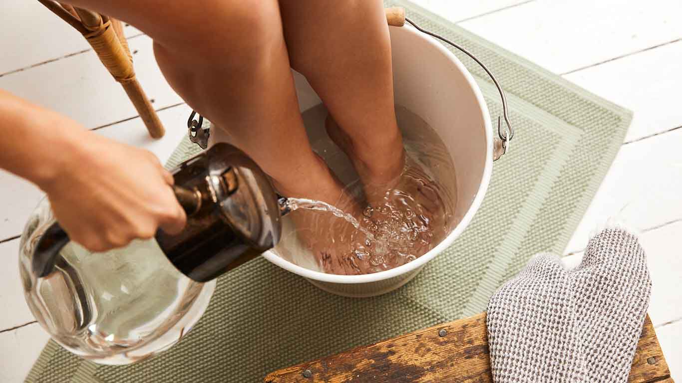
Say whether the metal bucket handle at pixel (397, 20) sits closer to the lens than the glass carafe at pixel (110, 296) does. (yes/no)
no

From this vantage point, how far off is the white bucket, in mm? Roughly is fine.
about 978 mm

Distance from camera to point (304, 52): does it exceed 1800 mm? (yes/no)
no

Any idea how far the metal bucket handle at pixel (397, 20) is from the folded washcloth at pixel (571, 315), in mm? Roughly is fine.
about 382 mm

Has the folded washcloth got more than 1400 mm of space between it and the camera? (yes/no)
no

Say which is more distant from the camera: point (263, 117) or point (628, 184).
point (628, 184)

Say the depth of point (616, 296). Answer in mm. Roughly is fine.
about 897 mm

